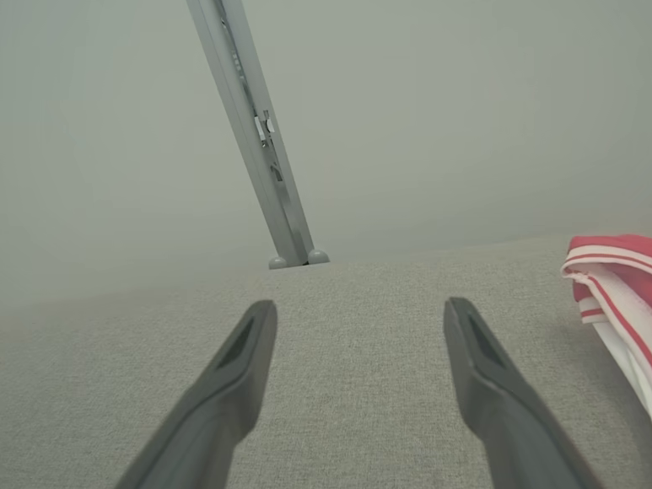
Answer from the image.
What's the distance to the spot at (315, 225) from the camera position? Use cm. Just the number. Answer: 59.2
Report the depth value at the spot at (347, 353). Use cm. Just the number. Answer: 30.5
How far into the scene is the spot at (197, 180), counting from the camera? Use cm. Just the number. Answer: 57.6
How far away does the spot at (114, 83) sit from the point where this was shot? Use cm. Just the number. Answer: 51.6
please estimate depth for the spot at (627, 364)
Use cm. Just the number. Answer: 20.5
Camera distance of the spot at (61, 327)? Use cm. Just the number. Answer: 48.8
